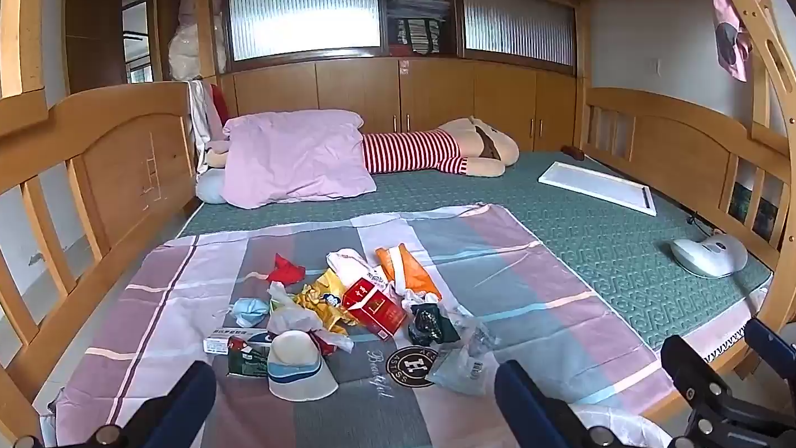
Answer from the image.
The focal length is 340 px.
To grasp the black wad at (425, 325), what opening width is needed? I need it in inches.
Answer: My estimate is 2.5 inches.
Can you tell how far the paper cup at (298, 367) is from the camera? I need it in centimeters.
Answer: Looks like 39.2 centimeters.
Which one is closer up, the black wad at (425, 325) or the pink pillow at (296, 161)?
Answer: The black wad is closer.
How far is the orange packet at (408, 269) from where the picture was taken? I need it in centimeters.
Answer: The camera is 61.5 centimeters from the orange packet at (408, 269).
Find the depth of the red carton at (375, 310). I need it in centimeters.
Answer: That's 51.4 centimeters.
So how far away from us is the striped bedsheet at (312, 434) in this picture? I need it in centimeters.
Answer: The striped bedsheet at (312, 434) sits about 37.6 centimeters away.
